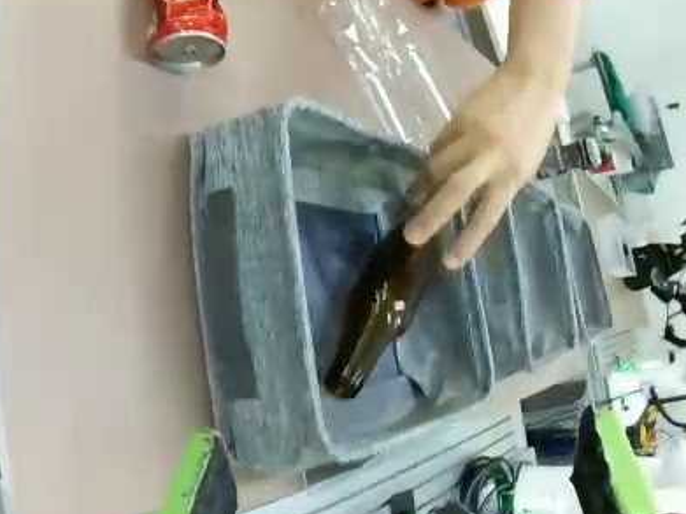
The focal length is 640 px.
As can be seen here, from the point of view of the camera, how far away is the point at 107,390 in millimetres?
329

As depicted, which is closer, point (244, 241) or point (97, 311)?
point (97, 311)

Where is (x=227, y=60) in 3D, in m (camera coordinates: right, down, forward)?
(-0.091, -0.157, 0.487)

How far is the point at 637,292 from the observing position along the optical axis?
2.559 metres

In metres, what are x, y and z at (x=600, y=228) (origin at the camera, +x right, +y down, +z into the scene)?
(0.970, -0.107, 2.263)

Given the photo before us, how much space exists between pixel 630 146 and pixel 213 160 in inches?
104.15

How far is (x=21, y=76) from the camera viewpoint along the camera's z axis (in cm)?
32.4

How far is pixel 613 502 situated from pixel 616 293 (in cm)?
231.2

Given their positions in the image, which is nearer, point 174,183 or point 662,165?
point 174,183

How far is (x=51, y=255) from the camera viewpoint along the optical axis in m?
0.319

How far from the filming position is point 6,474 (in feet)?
0.898

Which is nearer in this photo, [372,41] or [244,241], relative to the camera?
[244,241]

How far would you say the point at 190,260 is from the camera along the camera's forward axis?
40.4 centimetres

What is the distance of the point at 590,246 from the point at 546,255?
0.323 m

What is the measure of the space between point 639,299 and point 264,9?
2479mm

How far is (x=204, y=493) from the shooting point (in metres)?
0.115

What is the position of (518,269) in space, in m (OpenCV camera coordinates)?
(0.178, 0.012, 0.629)

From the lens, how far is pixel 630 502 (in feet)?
0.332

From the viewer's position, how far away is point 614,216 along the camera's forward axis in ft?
8.306

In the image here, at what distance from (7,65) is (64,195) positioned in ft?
0.276

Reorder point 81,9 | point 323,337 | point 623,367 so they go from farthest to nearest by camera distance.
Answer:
point 623,367, point 323,337, point 81,9

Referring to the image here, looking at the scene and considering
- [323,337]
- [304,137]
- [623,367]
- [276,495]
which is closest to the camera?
[276,495]

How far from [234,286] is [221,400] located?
72 millimetres
